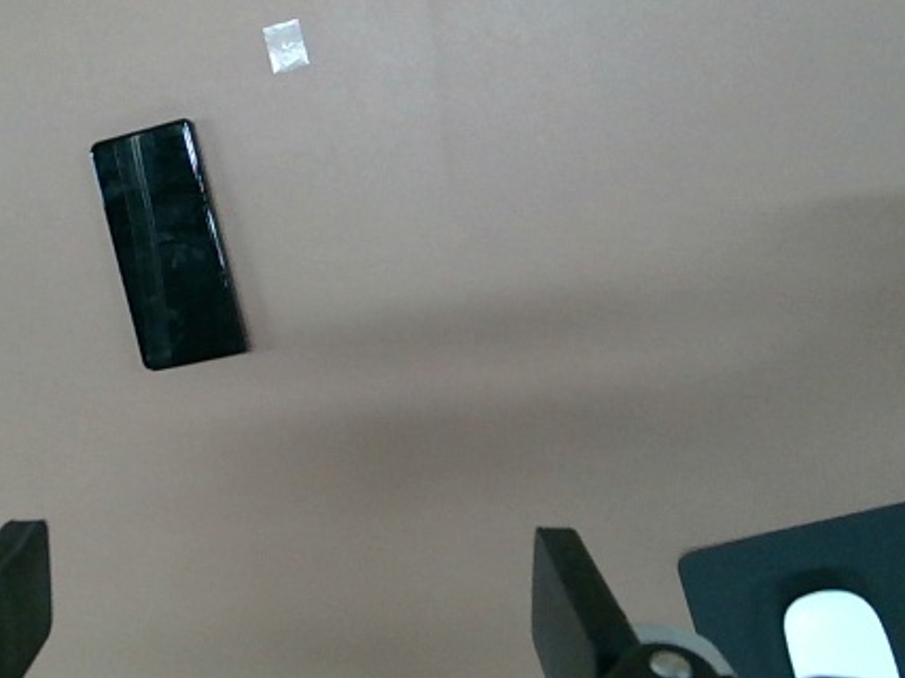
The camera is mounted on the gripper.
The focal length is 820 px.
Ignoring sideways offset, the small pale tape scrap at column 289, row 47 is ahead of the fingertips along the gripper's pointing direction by 370 mm.
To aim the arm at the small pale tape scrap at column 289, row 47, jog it 26 mm left and 148 mm up.
